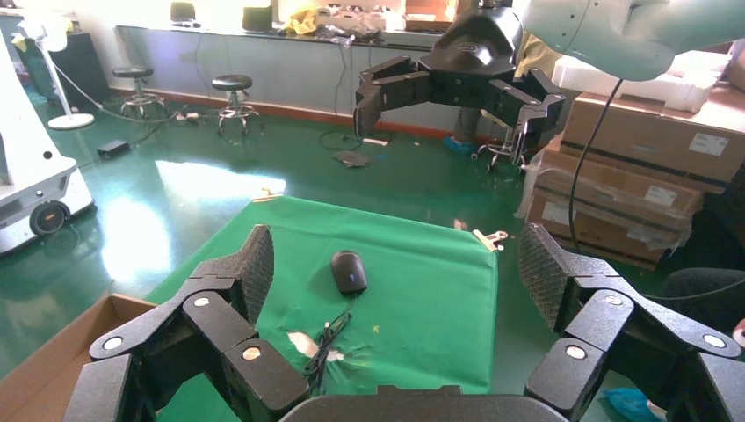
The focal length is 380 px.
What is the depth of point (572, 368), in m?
0.08
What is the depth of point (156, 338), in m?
0.10
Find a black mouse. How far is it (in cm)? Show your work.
Location: (349, 271)
Opposite edges: (333, 277), (363, 269)
Span in the image = √((363 − 333)² + (277 − 269)²) = 31 px
Real span ≈ 6.0 cm
Distance = focal length × real span / span in the image = 380 × 6.0 / 31 = 73.5 cm
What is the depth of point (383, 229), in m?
0.89
